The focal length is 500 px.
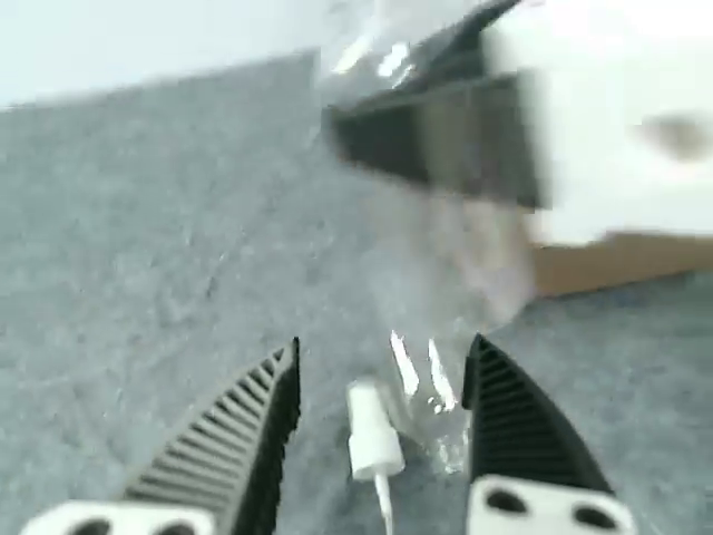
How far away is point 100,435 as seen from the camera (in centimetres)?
22.3

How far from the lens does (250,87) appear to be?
14.32 inches

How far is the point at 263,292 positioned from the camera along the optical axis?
25.9cm

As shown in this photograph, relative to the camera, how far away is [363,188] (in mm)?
296

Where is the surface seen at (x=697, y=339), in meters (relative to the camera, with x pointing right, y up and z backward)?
(0.162, -0.032, -0.238)

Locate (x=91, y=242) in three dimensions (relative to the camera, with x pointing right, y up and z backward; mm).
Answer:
(-148, 16, -283)

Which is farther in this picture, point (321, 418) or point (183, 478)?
point (321, 418)

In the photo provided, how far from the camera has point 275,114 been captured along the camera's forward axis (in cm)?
34.4

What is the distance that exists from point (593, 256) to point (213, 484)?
21.1 cm

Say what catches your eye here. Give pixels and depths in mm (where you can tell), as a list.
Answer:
- bare bottle [433, 406]
- grey bench [135, 245]: 280 mm

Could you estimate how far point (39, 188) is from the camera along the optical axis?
0.308m

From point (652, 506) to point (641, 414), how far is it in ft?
0.124

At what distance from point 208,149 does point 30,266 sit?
0.402 feet

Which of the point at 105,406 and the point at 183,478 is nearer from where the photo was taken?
the point at 183,478

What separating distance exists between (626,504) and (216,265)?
0.218 metres

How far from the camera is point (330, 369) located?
0.236m

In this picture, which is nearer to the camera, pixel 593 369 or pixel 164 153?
pixel 593 369

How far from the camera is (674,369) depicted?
0.230 meters
